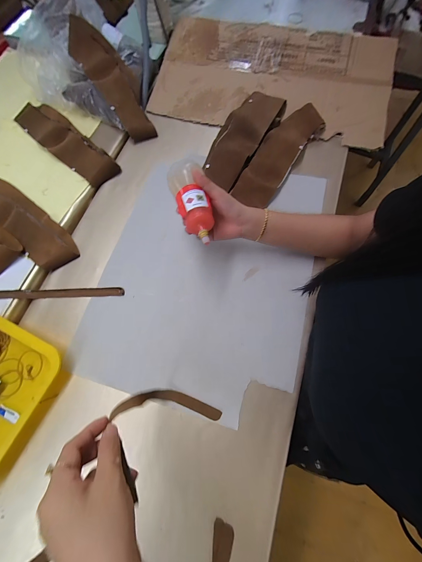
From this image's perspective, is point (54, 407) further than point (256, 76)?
No

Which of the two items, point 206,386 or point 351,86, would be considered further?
point 351,86

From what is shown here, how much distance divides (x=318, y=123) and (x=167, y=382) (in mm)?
645

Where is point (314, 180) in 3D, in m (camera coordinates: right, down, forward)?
(0.234, -0.226, 0.527)

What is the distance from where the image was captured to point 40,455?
0.364 m

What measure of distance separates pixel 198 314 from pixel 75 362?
237 mm

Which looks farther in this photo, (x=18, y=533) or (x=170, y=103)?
(x=170, y=103)

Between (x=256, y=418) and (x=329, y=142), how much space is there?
2.025 ft

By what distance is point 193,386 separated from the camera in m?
0.389

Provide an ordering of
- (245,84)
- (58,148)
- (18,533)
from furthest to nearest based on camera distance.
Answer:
(245,84) > (58,148) > (18,533)

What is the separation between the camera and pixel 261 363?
0.403 m

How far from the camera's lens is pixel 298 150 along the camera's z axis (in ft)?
1.705

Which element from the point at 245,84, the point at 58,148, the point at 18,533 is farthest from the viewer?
the point at 245,84

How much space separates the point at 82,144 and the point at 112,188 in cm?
13.3

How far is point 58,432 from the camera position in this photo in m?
0.378

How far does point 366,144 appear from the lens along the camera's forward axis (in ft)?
1.778

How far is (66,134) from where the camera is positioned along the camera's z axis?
0.552 m

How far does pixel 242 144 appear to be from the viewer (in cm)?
51.8

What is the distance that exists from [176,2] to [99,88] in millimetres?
414

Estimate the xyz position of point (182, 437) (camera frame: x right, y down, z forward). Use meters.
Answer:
(-0.047, 0.257, 0.375)

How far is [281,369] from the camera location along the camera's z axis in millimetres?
397

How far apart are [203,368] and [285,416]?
0.499ft

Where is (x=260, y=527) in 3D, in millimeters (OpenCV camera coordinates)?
(72, 361, 337)
